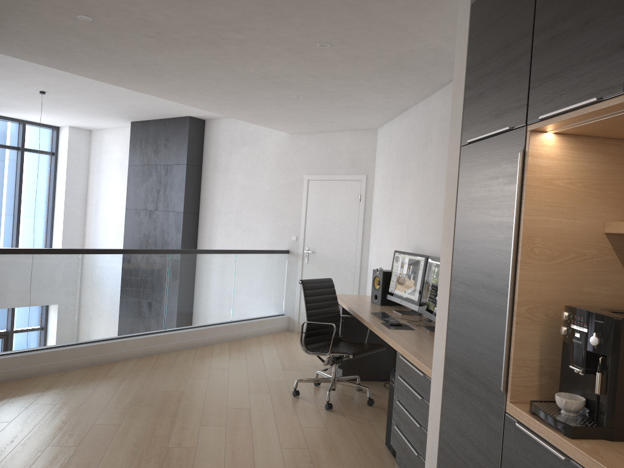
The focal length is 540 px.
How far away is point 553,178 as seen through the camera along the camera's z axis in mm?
2047

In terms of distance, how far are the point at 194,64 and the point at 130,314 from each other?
2616 mm

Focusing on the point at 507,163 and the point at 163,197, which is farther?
the point at 163,197

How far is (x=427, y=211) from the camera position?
15.6 ft

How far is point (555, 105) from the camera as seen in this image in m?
1.87

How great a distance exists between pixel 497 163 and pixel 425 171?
2.63 m

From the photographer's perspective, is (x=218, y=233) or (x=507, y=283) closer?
(x=507, y=283)

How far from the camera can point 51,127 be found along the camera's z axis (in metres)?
10.2

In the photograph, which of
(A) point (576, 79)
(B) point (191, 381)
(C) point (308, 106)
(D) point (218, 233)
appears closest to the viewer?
(A) point (576, 79)

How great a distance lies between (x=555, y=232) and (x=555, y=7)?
807mm

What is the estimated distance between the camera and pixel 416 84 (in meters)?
4.56

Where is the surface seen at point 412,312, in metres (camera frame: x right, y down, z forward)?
(0.89, 0.69, 4.81)

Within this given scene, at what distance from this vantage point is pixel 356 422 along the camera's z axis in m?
4.11

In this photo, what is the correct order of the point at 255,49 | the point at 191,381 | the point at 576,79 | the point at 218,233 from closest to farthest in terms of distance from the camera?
the point at 576,79 → the point at 255,49 → the point at 191,381 → the point at 218,233

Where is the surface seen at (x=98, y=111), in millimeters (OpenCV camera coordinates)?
(-3336, -1907, 8475)

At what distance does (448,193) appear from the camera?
2759 millimetres

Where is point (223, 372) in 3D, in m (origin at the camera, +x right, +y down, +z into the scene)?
(-0.85, 1.33, 5.19)

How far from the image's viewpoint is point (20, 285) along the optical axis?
4.63 m

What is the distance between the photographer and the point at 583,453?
161 centimetres

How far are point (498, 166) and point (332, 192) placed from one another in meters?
4.84

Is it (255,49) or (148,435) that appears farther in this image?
(255,49)

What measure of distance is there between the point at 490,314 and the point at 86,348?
407 centimetres

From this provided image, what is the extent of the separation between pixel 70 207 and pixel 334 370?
297 inches
